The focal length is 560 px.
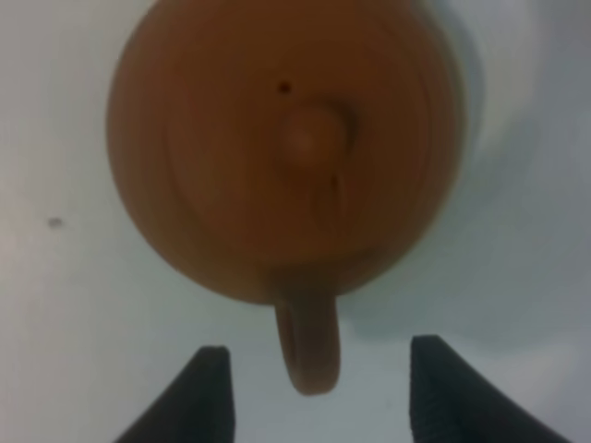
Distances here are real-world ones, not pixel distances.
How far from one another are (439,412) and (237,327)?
11.3 centimetres

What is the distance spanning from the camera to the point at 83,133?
0.167 meters

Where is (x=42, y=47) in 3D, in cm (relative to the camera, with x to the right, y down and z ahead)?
(-7.1, -4.9, 15.9)

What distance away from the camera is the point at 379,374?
0.673ft

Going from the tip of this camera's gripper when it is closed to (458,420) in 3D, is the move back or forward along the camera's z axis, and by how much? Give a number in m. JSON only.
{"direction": "back", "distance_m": 0.033}

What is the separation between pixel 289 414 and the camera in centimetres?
20.9

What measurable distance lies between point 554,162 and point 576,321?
0.059m

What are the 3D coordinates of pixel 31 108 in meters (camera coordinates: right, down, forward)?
(-0.076, -0.033, 0.162)

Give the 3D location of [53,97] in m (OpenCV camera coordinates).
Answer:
(-0.070, -0.036, 0.162)

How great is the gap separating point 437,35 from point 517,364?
11.9cm

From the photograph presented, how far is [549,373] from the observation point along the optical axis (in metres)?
0.207

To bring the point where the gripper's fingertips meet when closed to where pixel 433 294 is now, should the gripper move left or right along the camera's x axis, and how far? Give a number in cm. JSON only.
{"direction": "right", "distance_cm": 4.6}

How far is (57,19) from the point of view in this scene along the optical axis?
0.158m

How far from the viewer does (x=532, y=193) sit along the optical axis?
193mm

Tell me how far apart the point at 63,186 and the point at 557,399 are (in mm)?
188

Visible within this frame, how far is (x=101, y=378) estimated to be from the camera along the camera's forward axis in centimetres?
19.9

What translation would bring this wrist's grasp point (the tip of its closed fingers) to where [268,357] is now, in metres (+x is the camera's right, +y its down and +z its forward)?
(-0.013, 0.019, 0.083)

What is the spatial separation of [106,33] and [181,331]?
3.94 inches

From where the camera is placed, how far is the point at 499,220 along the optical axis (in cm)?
19.5

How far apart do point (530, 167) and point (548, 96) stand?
24mm

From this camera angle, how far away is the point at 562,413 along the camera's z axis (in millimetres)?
212

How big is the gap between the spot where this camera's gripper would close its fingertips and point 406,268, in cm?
8.5
